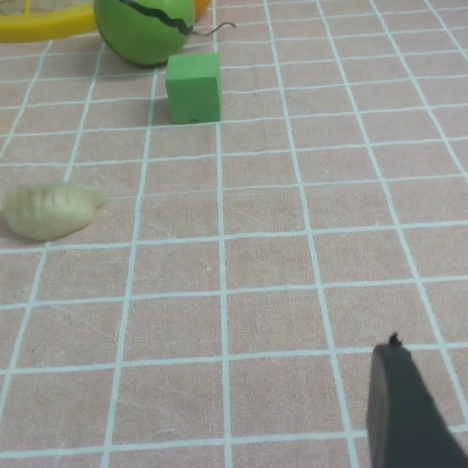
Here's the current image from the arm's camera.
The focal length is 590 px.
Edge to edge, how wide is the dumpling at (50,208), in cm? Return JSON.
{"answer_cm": 3.2}
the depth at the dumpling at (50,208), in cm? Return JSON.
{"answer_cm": 32.6}
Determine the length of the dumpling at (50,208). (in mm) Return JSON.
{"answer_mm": 54}
